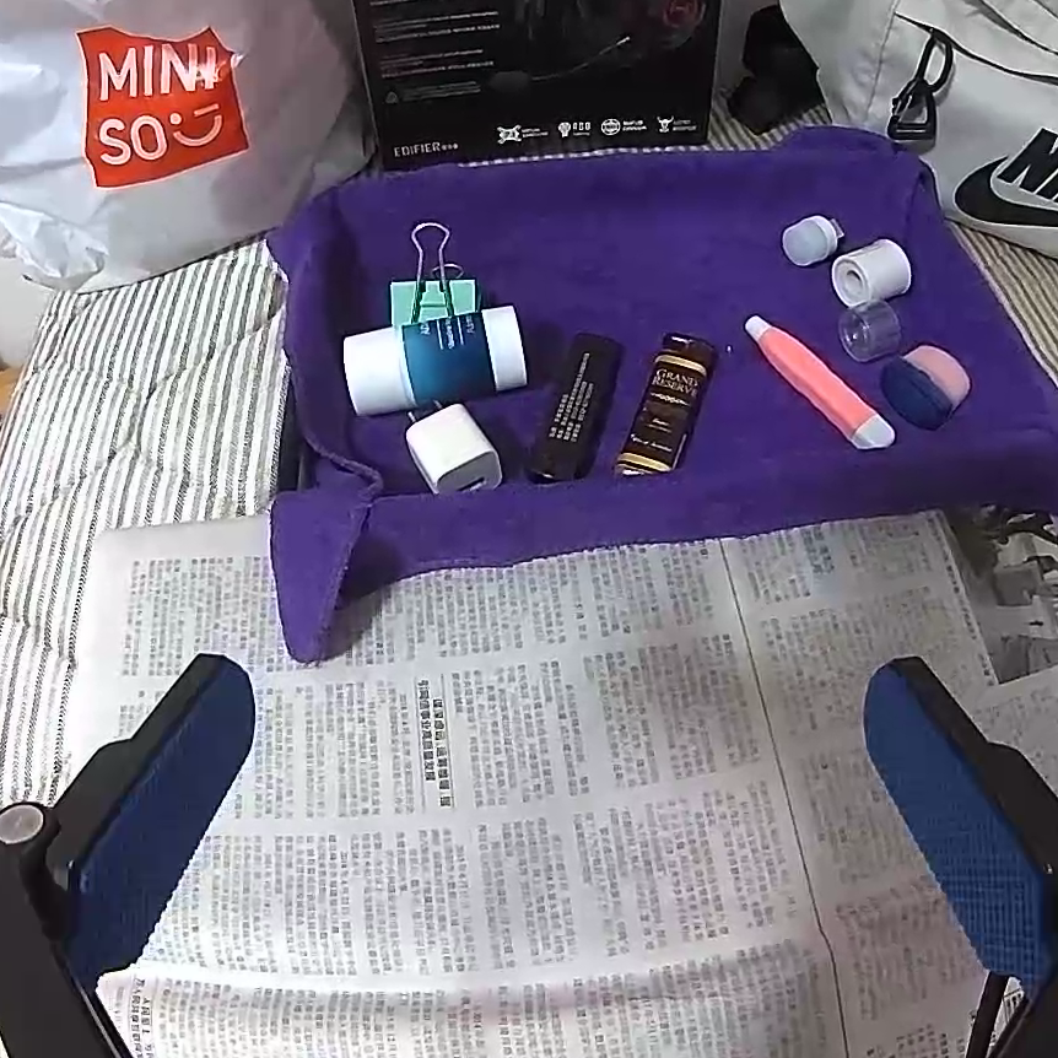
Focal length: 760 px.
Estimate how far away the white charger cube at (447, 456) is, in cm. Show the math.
Actual size ~ 2.9 cm
Endpoints: (418, 469), (488, 439)
Size in pixels = sqrt((488 - 418)**2 + (469 - 439)**2) = 76 px
Depth = focal length * actual size / size in pixels = 760 * 2.9 / 76 = 29.0 cm
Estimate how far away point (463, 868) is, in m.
0.221
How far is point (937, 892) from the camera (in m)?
0.204
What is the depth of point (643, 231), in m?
0.393
